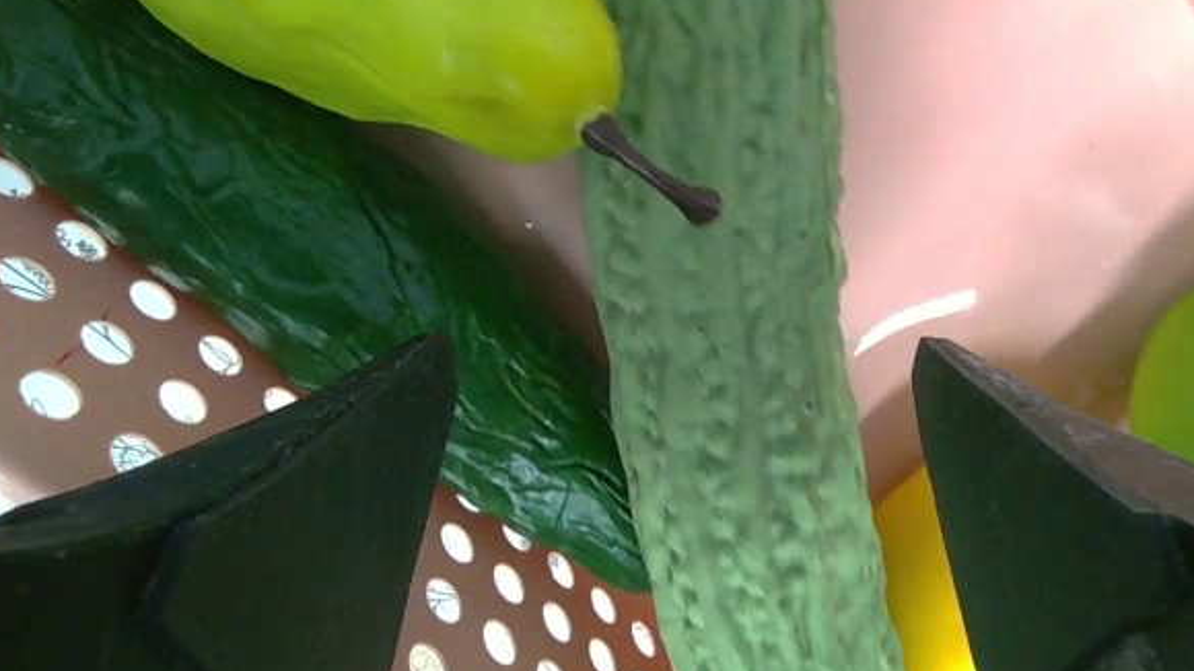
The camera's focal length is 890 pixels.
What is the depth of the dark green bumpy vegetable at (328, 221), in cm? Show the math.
Actual size ~ 4.2 cm
Edges: (241, 334), (384, 150)
Size in pixels = sqrt((384 - 241)**2 + (334 - 150)**2) = 233 px
Distance = focal length * actual size / size in pixels = 890 * 4.2 / 233 = 16.0 cm
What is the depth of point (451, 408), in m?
0.152
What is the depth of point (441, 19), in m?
0.111
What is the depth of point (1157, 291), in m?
0.222
